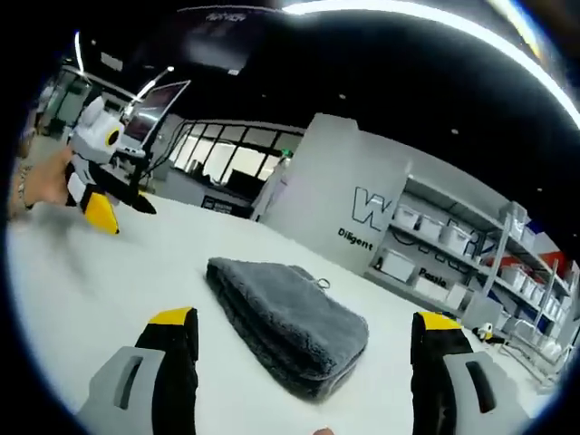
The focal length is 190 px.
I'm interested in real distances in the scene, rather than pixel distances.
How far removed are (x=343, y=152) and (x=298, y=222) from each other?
1280mm

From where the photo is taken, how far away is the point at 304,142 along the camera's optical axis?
2907 millimetres

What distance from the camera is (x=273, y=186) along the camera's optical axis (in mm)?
2665

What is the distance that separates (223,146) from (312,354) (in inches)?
207.59

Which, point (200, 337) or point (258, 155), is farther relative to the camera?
point (258, 155)

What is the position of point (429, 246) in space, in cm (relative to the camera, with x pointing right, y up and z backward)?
(175.8, -28.6, -217.7)

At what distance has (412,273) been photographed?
7.290ft

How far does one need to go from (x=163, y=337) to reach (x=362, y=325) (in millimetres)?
259

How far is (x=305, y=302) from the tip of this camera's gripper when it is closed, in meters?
0.139

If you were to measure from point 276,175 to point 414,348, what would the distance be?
2.755 meters

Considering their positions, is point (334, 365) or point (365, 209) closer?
point (334, 365)

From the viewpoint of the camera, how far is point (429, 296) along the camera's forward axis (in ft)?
5.562

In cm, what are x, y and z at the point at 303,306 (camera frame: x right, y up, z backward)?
(0.4, -11.0, -24.1)

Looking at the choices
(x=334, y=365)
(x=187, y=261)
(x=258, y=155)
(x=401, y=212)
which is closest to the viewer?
(x=334, y=365)

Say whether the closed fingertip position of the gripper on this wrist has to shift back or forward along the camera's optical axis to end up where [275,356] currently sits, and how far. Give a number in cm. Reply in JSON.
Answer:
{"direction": "forward", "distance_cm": 3.1}

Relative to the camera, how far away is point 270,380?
14.0 cm

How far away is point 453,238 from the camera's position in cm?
158.8

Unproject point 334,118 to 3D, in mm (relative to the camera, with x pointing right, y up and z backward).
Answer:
(582, 1780, -2809)

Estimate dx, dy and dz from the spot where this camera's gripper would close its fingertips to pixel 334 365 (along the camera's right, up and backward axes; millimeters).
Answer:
(19, -68, -5)

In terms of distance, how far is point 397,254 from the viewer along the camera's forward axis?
1985mm

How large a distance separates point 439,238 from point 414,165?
1.226 m

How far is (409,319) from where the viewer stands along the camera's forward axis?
1.688ft

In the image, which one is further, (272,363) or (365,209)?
(365,209)

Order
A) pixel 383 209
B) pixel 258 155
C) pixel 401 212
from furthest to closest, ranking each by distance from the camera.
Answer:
pixel 258 155 → pixel 383 209 → pixel 401 212

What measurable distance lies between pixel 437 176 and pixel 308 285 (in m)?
2.950

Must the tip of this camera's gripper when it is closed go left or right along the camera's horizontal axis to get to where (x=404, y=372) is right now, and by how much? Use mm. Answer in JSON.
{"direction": "right", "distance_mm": 159}

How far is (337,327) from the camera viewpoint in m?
0.215
